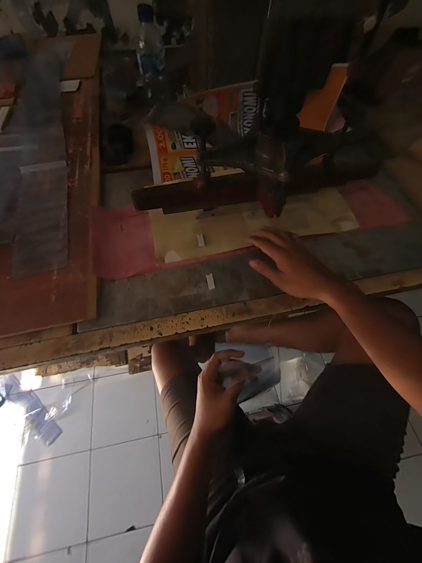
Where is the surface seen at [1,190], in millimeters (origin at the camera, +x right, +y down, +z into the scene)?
(-478, -208, 521)

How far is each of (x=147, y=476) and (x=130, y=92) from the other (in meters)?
1.496

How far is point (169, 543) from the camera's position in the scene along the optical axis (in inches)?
12.82

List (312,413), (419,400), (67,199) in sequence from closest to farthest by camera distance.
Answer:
(419,400)
(67,199)
(312,413)

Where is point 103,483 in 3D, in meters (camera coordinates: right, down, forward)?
(-0.474, 0.893, 1.008)

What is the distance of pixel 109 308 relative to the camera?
1.307ft

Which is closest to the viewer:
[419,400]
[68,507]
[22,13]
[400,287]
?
[419,400]

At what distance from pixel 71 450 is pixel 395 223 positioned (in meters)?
1.476

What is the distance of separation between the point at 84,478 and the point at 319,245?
4.361 ft

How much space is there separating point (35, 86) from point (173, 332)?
938 millimetres

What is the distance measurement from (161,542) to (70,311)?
0.368 meters

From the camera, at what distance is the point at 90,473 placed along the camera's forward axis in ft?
3.316

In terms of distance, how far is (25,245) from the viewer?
448 millimetres

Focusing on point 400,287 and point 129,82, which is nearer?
point 400,287

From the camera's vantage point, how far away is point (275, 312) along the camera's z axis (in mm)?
413

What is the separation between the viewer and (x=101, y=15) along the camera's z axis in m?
1.138

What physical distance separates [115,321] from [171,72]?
1265mm

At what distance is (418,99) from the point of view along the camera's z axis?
78.2 centimetres

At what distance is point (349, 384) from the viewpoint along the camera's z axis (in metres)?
0.550

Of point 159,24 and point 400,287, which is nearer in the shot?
point 400,287

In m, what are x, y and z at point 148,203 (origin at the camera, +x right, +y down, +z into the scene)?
(-0.117, -0.145, 0.426)

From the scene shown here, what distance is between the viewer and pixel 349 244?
48.1cm

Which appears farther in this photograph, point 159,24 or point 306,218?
point 159,24
